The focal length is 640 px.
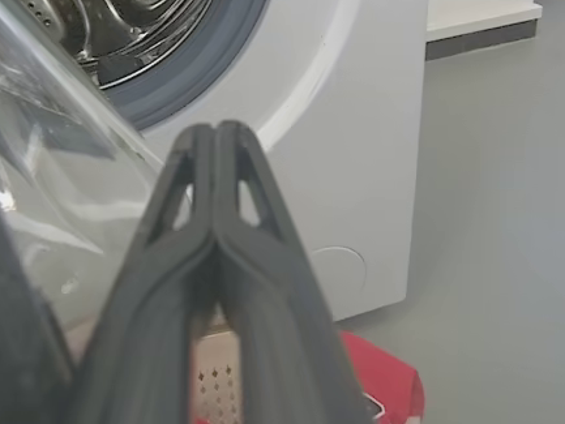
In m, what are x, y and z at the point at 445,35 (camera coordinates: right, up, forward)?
(0.341, 0.367, 1.322)

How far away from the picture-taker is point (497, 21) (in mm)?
1355

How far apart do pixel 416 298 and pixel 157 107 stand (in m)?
0.442

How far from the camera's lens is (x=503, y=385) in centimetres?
72.5

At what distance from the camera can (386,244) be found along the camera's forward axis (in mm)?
714

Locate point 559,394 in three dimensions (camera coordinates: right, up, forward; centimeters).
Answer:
(28.4, -18.5, 71.3)

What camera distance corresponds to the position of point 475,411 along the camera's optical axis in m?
0.701

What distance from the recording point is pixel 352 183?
0.644m

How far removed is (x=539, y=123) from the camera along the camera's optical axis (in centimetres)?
113.2

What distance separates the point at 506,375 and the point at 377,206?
9.22 inches

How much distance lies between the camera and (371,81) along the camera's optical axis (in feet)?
1.903

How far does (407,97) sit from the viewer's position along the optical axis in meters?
0.601

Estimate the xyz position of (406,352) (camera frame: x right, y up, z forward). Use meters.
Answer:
(0.136, -0.154, 0.759)

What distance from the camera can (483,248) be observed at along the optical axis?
892 mm
